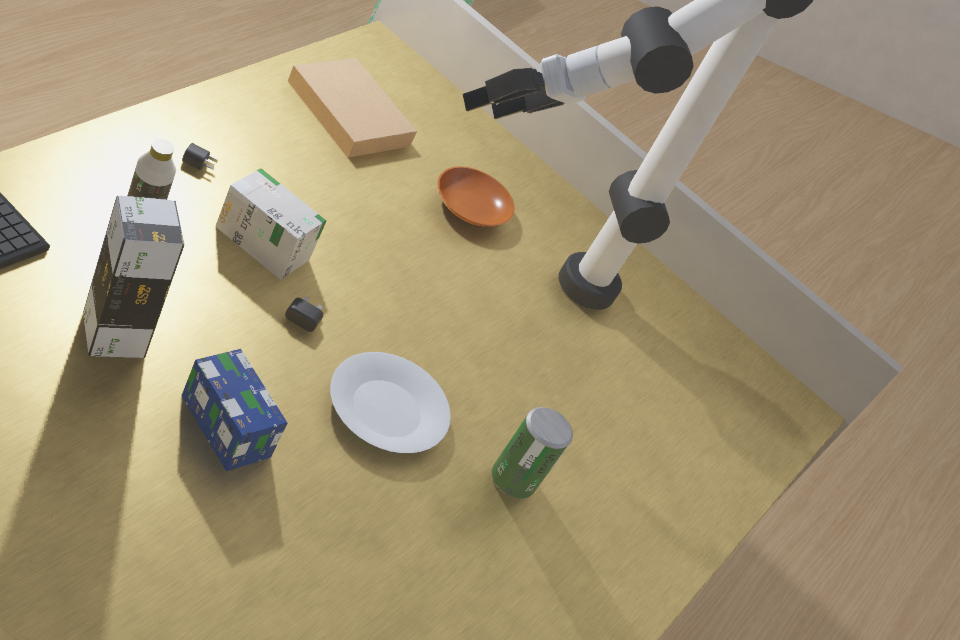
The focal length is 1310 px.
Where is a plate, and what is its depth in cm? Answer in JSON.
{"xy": [390, 402], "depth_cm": 176.5}
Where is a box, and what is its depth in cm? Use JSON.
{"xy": [270, 223], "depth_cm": 180.2}
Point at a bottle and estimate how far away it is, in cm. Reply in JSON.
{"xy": [154, 172], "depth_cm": 175.4}
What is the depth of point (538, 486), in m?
1.743
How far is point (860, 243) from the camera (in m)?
4.018
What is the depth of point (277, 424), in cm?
157.2
